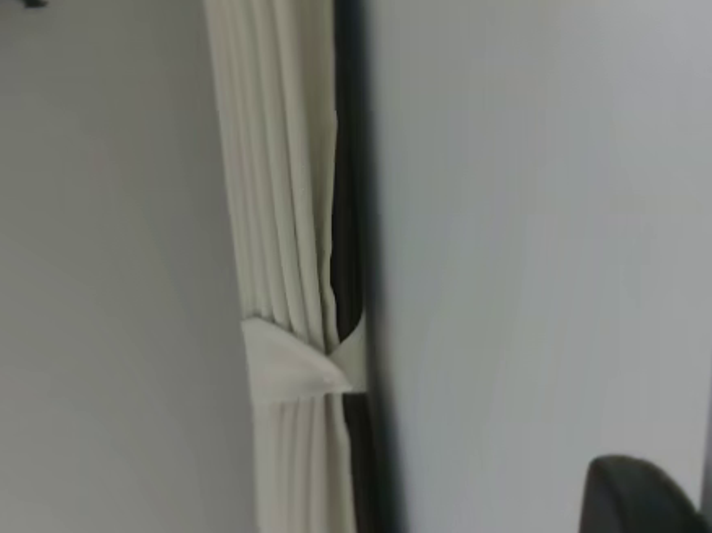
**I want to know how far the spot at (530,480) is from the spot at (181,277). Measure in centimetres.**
73.7 centimeters

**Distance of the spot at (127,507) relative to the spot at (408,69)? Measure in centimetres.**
76.6 centimeters

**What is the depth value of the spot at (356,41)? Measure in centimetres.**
114.7 centimeters

